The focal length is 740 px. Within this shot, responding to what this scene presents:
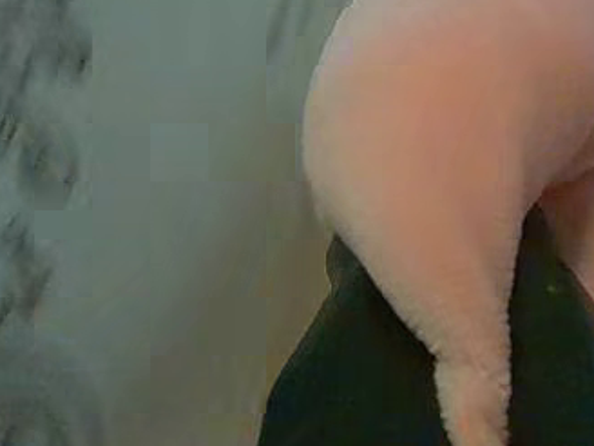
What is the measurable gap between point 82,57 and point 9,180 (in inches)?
1.95

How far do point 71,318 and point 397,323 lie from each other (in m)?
0.142

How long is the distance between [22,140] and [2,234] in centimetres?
2.8

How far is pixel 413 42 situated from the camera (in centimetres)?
7.2

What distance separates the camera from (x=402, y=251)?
6.3cm

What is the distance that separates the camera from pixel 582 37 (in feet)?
0.261

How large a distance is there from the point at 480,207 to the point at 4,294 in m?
0.140

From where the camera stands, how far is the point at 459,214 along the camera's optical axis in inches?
2.54

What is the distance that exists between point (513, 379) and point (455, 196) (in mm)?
16

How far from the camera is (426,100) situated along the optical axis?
69 mm

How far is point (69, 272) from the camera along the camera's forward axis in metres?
0.192

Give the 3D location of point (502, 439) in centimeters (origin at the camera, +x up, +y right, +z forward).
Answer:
(-1.7, 1.6, 5.8)

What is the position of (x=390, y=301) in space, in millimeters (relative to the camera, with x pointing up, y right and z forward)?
(-7, 8, 64)

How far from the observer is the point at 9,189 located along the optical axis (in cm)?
18.9

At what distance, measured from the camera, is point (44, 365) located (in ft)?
0.586

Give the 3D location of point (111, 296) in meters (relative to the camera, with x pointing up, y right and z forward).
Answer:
(-0.018, -0.047, 0.198)

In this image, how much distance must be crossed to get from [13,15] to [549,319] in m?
0.191

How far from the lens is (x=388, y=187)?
0.065 meters
